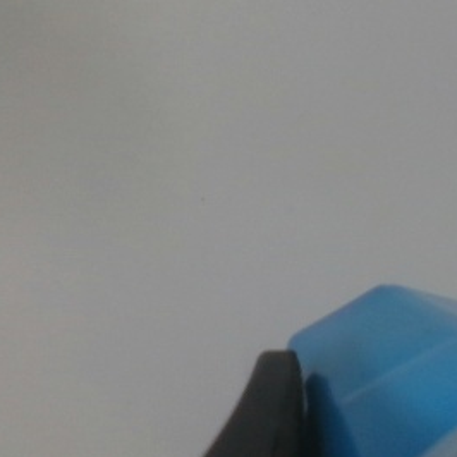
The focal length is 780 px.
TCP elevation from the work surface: 92 millimeters
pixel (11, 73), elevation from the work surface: 0 millimeters
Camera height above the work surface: 206 millimeters
